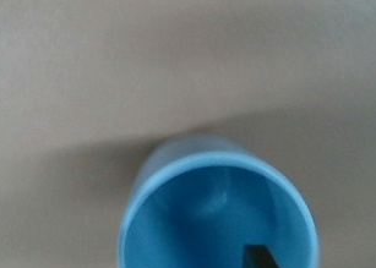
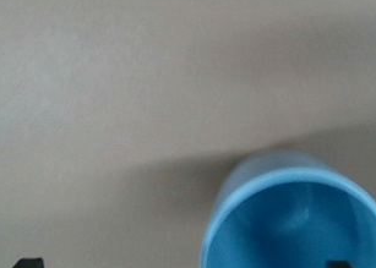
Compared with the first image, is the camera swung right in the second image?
no

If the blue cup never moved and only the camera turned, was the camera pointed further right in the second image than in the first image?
no

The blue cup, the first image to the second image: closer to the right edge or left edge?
right edge

